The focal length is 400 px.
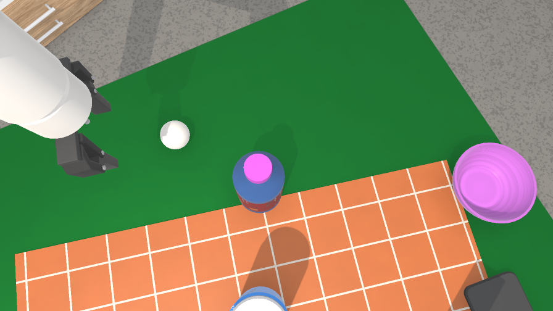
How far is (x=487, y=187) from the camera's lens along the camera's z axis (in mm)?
553

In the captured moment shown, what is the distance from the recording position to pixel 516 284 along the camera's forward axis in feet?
1.687

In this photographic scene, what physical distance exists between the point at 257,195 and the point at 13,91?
0.252 meters

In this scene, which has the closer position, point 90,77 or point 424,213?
point 90,77

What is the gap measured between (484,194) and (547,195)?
3.672ft

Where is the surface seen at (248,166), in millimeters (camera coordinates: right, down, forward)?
(-30, 12, 416)

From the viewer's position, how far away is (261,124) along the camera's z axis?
57.7 cm

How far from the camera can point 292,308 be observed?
0.507 meters

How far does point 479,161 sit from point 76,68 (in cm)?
51.4

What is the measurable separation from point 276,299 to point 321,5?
46.1cm

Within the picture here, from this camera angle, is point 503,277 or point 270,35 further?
point 270,35

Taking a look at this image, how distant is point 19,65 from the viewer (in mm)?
251

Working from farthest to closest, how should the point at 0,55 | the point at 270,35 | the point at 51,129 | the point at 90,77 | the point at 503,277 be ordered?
1. the point at 270,35
2. the point at 503,277
3. the point at 90,77
4. the point at 51,129
5. the point at 0,55

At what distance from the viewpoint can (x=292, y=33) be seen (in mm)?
620

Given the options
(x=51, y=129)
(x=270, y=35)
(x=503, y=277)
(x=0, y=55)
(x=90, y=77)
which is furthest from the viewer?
(x=270, y=35)

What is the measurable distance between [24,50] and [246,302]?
27.0 cm

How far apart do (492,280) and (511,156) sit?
0.547 feet

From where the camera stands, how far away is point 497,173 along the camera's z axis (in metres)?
0.555

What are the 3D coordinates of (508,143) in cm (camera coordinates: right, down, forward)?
(86.8, -4.5, 147.9)

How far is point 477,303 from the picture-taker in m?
0.506

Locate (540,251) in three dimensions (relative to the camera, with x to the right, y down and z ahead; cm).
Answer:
(35.8, 13.0, 53.7)

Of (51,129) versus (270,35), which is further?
(270,35)

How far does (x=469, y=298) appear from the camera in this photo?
508 mm
